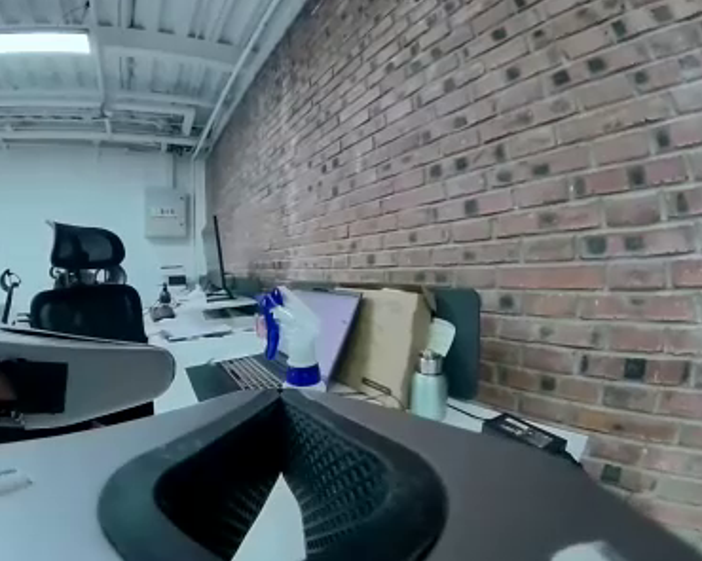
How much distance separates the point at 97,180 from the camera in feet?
7.154

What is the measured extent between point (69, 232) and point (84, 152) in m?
2.787

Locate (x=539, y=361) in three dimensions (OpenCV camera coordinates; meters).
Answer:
(0.412, 0.179, 0.595)

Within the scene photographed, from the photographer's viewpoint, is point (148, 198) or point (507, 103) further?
point (148, 198)

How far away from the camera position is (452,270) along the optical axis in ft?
2.452

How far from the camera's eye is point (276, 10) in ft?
3.637

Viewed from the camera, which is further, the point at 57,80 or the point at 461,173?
the point at 57,80

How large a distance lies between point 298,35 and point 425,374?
1.623 metres

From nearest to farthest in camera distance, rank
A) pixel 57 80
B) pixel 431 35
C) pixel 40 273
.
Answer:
pixel 431 35
pixel 57 80
pixel 40 273

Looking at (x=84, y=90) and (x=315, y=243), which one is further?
(x=84, y=90)

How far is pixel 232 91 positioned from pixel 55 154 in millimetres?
2240

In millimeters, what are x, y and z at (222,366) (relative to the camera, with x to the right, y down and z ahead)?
(-365, 264, 780)

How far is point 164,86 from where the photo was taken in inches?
71.17

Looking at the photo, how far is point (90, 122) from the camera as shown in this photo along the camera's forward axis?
184.6 centimetres

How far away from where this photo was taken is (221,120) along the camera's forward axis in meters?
2.188

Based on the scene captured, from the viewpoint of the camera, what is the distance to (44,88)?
1165 mm

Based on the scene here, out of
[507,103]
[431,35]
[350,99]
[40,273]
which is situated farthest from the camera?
[40,273]

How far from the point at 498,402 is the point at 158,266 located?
10.336 feet

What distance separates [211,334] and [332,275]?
59.8 centimetres

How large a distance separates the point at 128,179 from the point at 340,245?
285.5 centimetres

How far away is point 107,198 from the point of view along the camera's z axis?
2262 mm

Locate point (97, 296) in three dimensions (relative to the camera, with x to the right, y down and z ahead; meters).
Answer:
(-0.810, 0.080, 0.710)

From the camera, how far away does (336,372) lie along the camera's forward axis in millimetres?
730
